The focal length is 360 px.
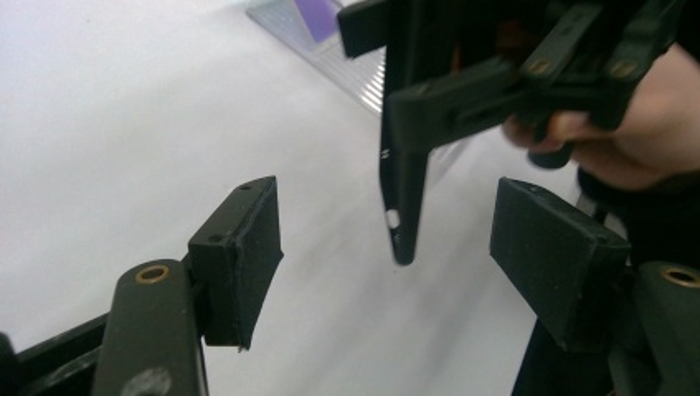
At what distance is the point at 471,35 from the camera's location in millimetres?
172

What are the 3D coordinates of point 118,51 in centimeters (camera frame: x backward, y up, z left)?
(-29.7, 12.2, 19.4)

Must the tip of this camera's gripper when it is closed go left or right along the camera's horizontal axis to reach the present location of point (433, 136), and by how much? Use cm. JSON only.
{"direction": "right", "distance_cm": 1.9}

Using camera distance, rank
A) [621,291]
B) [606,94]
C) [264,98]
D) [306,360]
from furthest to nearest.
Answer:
[264,98], [306,360], [606,94], [621,291]

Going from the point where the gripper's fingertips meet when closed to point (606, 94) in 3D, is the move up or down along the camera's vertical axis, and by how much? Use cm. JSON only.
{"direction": "up", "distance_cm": 3.4}

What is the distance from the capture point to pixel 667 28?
12.6 cm

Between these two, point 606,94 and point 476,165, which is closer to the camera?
point 606,94

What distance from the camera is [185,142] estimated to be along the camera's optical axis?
0.272m

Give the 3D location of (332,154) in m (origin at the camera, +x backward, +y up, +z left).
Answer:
(-0.314, 0.038, 0.015)

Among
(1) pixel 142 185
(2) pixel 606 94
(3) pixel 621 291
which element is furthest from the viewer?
(1) pixel 142 185

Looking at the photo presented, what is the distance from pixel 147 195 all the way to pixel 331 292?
141mm

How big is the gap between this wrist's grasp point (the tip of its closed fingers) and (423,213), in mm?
208

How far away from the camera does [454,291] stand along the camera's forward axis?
28.1cm

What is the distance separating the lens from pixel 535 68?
11.7 cm

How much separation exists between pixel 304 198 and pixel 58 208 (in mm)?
156

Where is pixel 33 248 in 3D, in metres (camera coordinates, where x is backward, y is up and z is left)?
(-0.203, -0.029, 0.180)

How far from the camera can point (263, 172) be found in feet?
0.920

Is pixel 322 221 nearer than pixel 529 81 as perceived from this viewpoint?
No

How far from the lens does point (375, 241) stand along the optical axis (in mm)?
281

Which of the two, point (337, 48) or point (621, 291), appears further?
point (337, 48)

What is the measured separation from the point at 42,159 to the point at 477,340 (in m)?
0.324

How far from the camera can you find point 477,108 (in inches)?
4.70

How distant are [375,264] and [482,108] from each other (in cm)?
17.3

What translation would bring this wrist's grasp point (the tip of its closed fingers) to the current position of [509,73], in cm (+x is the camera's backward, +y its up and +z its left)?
(-0.4, 4.2, -4.2)

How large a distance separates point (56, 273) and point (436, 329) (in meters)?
0.241

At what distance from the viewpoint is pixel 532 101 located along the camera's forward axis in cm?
11.8

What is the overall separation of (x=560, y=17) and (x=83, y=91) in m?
0.310
